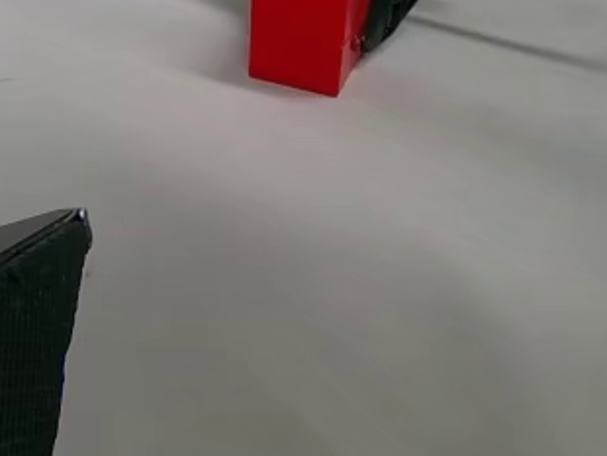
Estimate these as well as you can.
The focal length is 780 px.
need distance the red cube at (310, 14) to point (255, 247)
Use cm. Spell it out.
Nine centimetres.

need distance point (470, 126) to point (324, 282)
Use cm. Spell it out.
Nine centimetres.

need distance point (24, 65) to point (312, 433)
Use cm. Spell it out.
Seventeen centimetres.

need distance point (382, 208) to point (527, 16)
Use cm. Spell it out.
Fourteen centimetres.

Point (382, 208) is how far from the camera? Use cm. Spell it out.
Twenty-one centimetres.

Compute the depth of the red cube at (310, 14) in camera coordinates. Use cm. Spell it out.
Twenty-four centimetres.

